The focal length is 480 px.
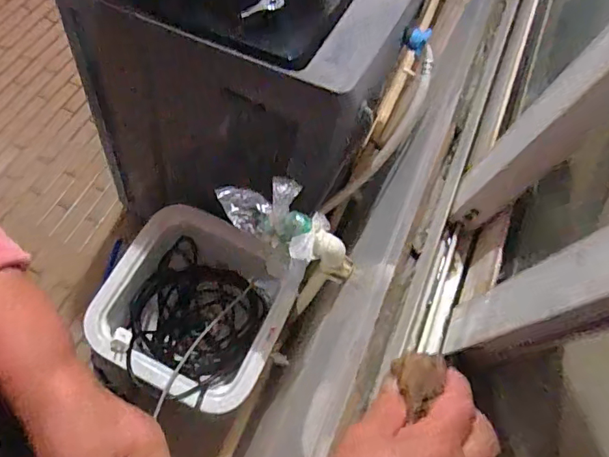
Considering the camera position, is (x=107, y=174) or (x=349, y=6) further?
(x=107, y=174)

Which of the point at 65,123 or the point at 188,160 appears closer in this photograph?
the point at 188,160

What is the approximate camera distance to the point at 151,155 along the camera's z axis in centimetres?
110.3

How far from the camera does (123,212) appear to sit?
1.31 metres

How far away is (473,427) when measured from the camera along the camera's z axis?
342 millimetres

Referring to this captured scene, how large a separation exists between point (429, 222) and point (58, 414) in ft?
1.21

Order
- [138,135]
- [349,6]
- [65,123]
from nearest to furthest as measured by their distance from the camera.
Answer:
[349,6], [138,135], [65,123]

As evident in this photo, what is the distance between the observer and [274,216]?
0.73 metres

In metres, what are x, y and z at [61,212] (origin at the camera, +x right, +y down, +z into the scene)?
(-0.695, -0.047, 1.339)

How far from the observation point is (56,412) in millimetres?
316

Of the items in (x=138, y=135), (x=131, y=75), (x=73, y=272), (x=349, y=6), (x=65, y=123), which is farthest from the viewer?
(x=65, y=123)

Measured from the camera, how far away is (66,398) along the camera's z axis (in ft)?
1.06

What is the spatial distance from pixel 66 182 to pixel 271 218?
91.9 centimetres

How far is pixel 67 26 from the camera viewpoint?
747 mm

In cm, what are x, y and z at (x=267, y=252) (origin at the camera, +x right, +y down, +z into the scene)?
(-8.3, 5.2, 108.3)

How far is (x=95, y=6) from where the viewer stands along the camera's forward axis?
704mm

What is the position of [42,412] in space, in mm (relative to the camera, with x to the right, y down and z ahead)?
(-171, 119, 313)

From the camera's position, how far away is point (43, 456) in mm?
305

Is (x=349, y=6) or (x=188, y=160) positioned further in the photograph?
(x=188, y=160)

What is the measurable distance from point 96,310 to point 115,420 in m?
0.60

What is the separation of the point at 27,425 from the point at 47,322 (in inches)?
2.57

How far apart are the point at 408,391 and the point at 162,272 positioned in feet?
2.68

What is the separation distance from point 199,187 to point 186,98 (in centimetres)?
28.7
